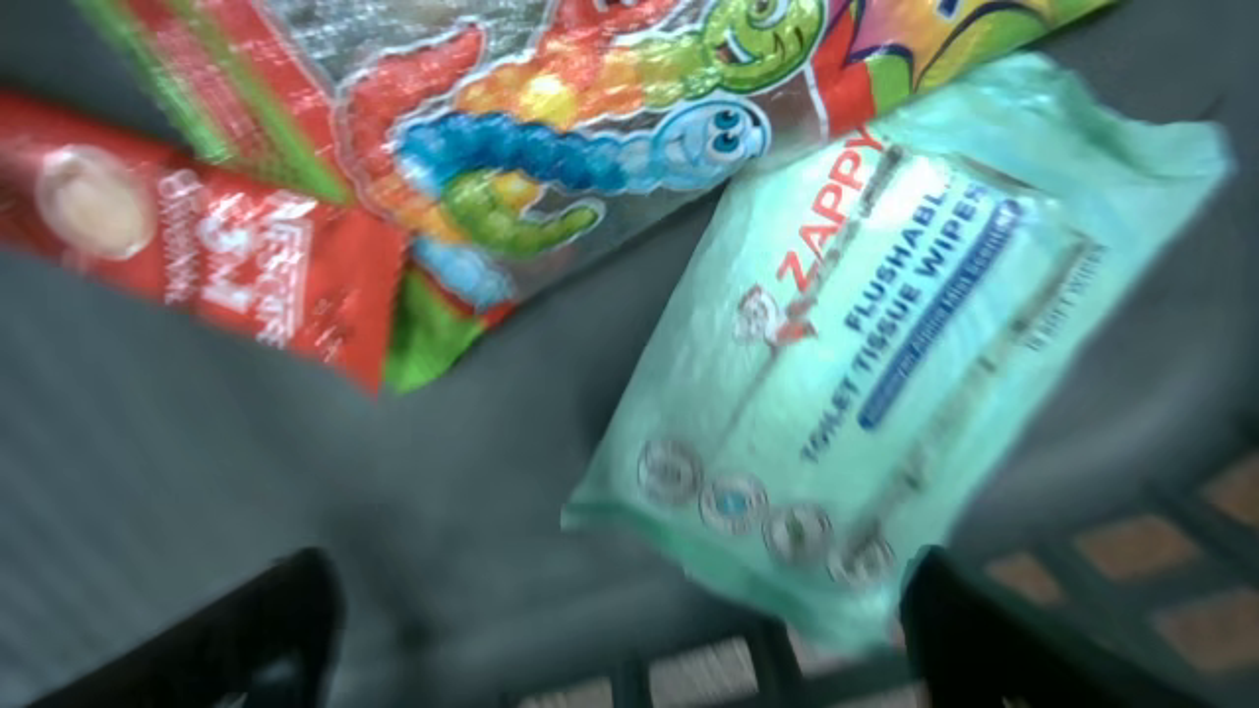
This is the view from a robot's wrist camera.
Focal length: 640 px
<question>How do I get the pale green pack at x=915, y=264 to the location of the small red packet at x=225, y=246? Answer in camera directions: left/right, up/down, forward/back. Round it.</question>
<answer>left by 12 cm, up by 0 cm, back by 1 cm</answer>
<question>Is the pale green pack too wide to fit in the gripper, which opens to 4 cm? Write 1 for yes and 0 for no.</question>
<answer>1</answer>
